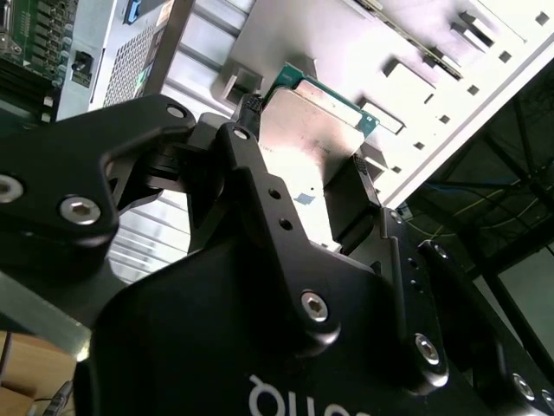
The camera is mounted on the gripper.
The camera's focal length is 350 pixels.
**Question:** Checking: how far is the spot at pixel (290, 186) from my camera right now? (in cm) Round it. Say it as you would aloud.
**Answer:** Sixteen centimetres

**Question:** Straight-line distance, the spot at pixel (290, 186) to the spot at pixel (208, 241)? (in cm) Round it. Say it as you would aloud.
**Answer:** Seven centimetres

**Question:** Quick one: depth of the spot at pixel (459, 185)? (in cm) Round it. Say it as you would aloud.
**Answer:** One hundred twenty-eight centimetres

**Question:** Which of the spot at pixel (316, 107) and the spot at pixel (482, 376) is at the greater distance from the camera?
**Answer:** The spot at pixel (316, 107)

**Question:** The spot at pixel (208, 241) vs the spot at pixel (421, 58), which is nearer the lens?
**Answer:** The spot at pixel (208, 241)

